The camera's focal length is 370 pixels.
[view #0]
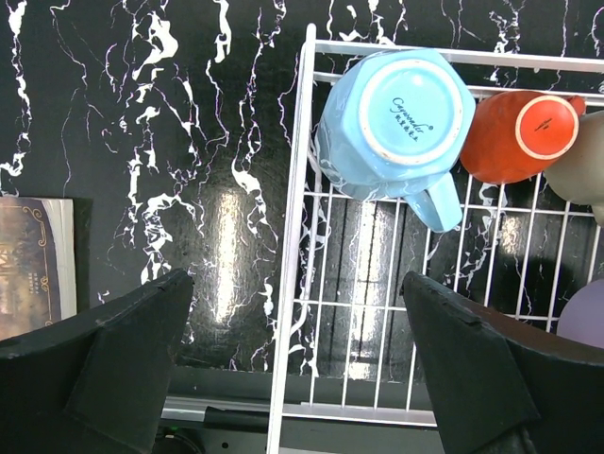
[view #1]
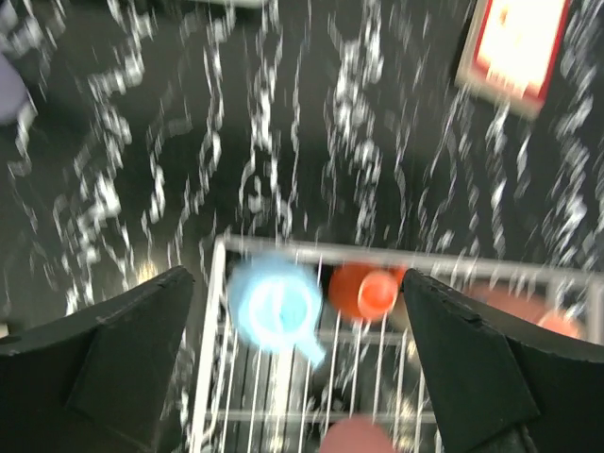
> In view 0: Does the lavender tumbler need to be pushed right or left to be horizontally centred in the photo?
left
